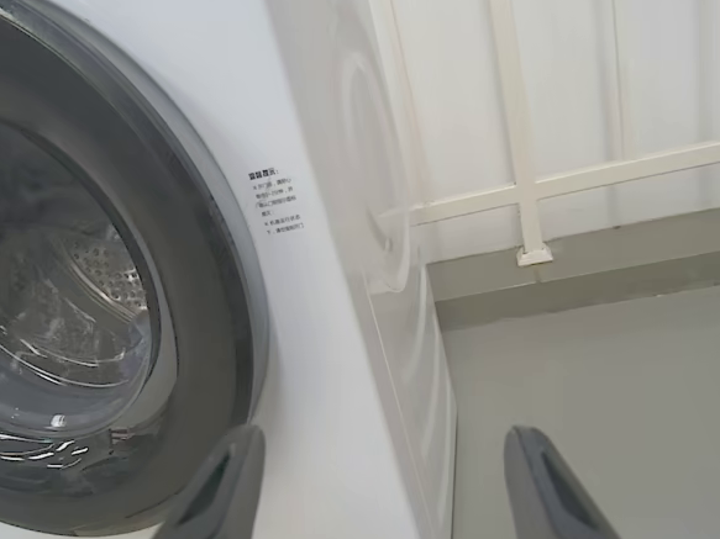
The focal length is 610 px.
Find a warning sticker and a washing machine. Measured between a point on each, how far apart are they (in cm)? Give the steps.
Warning sticker: pixel (269, 184), depth ≈ 41.6 cm
Washing machine: pixel (5, 120), depth ≈ 41.6 cm
Gap in the image plane ≈ 18.9 cm
Depth gap = 41.6 - 41.6 = 0.0 cm
Straight-line distance = sqrt(gap in the image plane^2 + depth gap^2) = sqrt(18.9^2 + 0.0^2) = 18.9 cm
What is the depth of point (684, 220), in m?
1.217
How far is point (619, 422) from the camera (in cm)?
84.0
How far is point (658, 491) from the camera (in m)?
0.708
